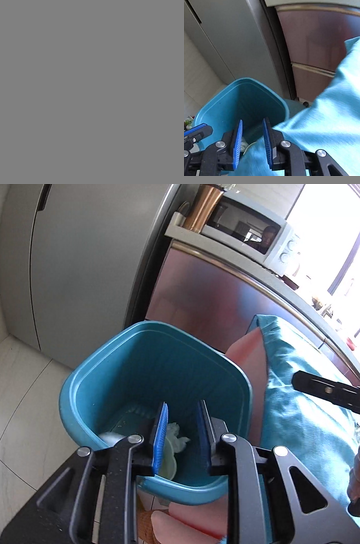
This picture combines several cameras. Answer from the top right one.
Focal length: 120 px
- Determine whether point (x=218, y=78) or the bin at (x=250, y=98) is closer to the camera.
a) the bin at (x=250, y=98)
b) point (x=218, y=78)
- a) the bin at (x=250, y=98)
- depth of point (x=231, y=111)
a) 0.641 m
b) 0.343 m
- b) 0.343 m
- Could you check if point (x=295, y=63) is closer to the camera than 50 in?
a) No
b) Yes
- b) Yes
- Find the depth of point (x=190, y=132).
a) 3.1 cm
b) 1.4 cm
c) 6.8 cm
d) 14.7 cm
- d) 14.7 cm
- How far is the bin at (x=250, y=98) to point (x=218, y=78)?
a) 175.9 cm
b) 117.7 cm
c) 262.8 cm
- b) 117.7 cm
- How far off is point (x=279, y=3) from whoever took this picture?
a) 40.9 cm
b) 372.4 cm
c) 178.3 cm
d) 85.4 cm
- a) 40.9 cm
